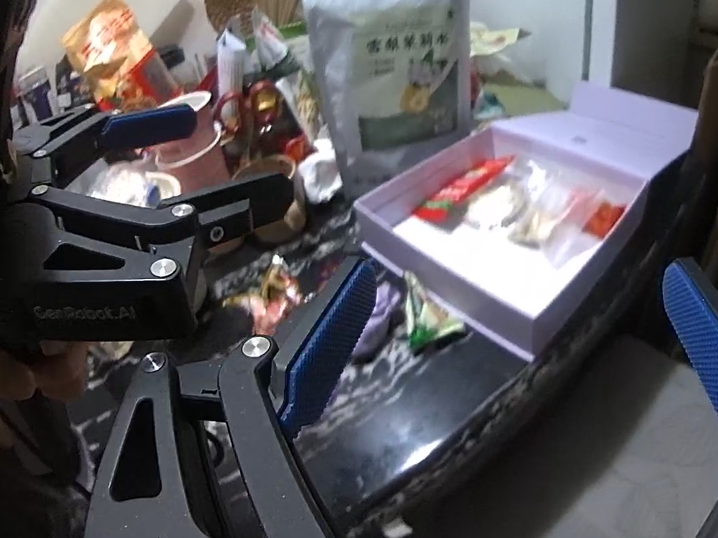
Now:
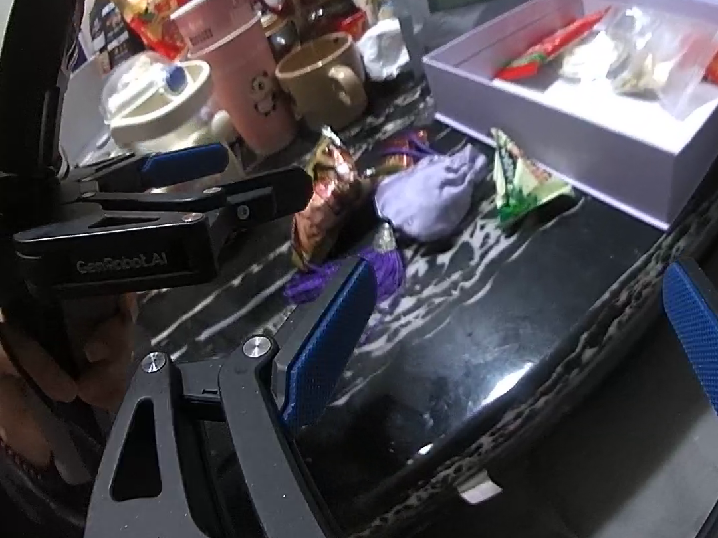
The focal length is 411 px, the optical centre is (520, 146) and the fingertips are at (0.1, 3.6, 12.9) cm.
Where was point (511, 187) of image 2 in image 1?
[418, 322]
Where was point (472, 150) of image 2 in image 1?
[390, 288]
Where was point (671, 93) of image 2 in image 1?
[553, 245]
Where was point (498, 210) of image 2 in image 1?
[408, 336]
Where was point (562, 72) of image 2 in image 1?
[466, 217]
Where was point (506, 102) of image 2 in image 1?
[416, 255]
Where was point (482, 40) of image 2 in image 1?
[403, 184]
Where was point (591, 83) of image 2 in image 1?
[488, 230]
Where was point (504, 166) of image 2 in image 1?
[414, 304]
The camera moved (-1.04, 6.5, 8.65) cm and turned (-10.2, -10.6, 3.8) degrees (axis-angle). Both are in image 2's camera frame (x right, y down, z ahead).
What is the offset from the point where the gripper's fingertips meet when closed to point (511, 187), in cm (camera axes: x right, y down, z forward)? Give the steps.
Same point in image 1: (418, 322)
Lens distortion: too large to triangulate
Depth ~ 25.5 cm
Right of the camera = (x - centre x) * depth / focal length = (511 - 520) * 25.5 / 411 = -0.6 cm
Down from the camera = (y - centre y) * depth / focal length = (187 - 146) * 25.5 / 411 = 2.5 cm
Offset = (right, down, depth) - fingertips = (-0.6, 2.5, 25.5) - (0.1, 3.6, 12.9) = (-0.7, -1.1, 12.6) cm
Would closing now pinch that exact spot? no
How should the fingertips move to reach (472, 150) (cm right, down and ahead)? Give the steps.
Same point in image 1: (390, 288)
Lens distortion: too large to triangulate
Depth ~ 27.2 cm
Right of the camera = (x - centre x) * depth / focal length = (472 - 520) * 27.2 / 411 = -3.2 cm
Down from the camera = (y - centre y) * depth / focal length = (150 - 146) * 27.2 / 411 = 0.3 cm
Offset = (right, down, depth) - fingertips = (-3.2, 0.3, 27.2) - (0.1, 3.6, 12.9) = (-3.3, -3.3, 14.3) cm
Would closing now pinch that exact spot? no
